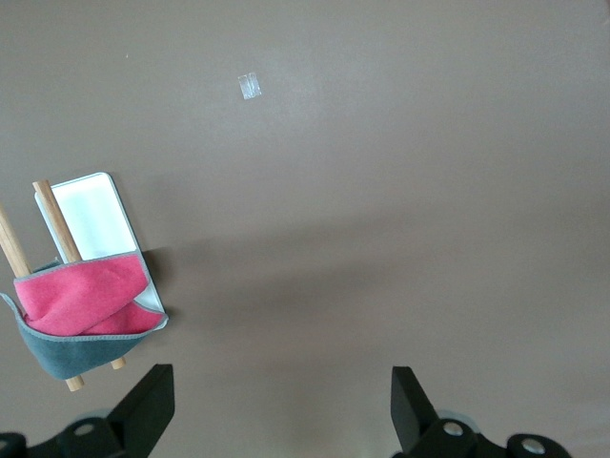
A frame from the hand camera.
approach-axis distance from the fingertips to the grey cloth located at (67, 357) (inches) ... 10
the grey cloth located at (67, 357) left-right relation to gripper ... left
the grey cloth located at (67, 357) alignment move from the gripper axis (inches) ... left 10, down 4
